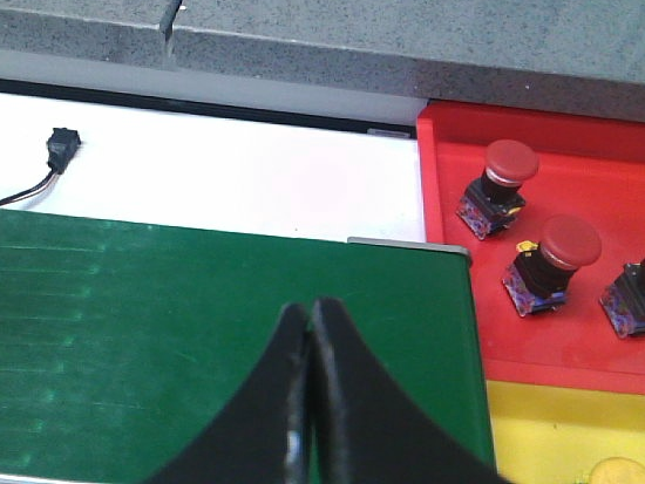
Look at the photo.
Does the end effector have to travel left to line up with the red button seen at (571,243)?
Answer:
nope
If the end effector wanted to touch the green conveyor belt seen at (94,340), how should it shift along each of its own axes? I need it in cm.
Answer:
Measured from the fingertips in the end effector's frame, the green conveyor belt seen at (94,340) lies 11.5 cm left, 11.3 cm down and 16.4 cm forward.
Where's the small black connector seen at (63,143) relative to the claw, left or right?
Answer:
Going by the photo, left.
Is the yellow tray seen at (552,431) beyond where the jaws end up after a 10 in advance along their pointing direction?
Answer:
nope
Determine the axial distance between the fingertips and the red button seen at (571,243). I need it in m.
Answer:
I'd say 0.226 m.
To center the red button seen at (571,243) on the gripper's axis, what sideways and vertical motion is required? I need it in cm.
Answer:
In the gripper's frame, pointing the fingers straight at the red button seen at (571,243) calls for a shift of 16.4 cm right and 8.7 cm down.
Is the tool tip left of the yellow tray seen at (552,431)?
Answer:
yep
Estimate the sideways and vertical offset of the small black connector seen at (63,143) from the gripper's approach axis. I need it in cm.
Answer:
It's 20.1 cm left and 6.0 cm down in the gripper's frame.
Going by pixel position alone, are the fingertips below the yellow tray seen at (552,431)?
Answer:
Nope.
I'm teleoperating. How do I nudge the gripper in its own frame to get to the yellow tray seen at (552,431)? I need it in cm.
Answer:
Measured from the fingertips in the gripper frame, the yellow tray seen at (552,431) lies 15.0 cm right, 19.5 cm down and 18.3 cm forward.
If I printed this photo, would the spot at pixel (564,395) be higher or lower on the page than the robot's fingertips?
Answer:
In the photo, the spot at pixel (564,395) appears lower than the robot's fingertips.
